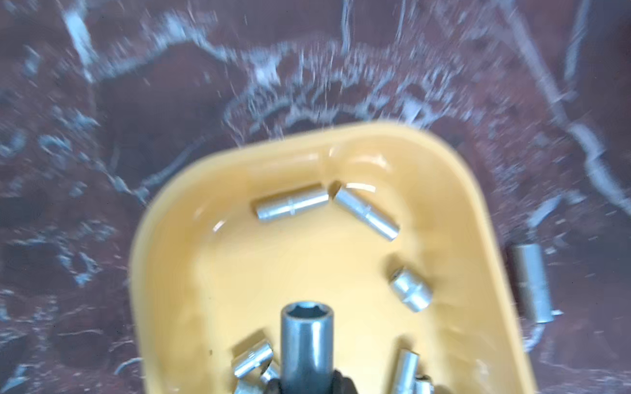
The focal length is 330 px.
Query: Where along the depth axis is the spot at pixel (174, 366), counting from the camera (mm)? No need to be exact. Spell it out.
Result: One hundred forty-five millimetres
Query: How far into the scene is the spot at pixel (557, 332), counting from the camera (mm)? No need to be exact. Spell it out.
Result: Two hundred thirty-one millimetres
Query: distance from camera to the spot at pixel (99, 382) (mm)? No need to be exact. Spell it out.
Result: One hundred eighty-three millimetres
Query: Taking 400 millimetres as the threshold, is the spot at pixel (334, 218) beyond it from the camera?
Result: No
